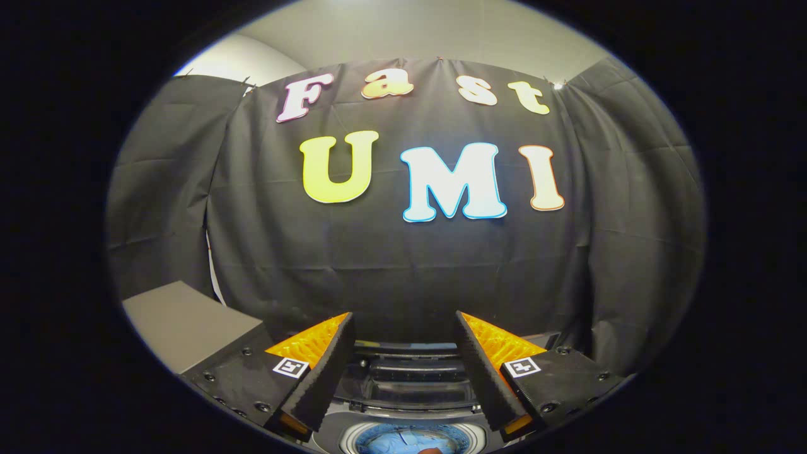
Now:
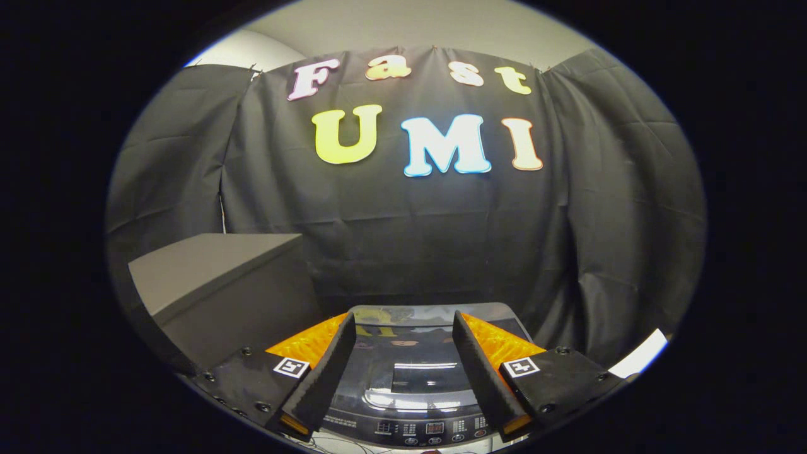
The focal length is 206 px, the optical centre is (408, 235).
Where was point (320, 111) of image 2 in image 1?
[309, 137]
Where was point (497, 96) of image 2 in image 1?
[512, 117]
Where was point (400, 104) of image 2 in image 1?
[400, 130]
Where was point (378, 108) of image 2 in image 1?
[374, 135]
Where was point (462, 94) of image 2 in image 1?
[473, 116]
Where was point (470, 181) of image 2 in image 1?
[480, 229]
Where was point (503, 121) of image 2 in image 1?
[520, 150]
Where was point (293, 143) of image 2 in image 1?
[280, 175]
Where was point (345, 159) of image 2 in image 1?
[335, 198]
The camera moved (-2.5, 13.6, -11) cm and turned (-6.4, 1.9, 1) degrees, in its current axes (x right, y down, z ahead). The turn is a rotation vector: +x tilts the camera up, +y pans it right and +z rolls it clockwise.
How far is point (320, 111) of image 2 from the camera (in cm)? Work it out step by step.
Same point in image 1: (309, 137)
Lens distortion: too large to triangulate
Estimated depth ≈ 73.1 cm
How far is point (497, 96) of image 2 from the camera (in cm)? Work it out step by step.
Same point in image 1: (512, 117)
Lens distortion: too large to triangulate
Estimated depth ≈ 68.0 cm
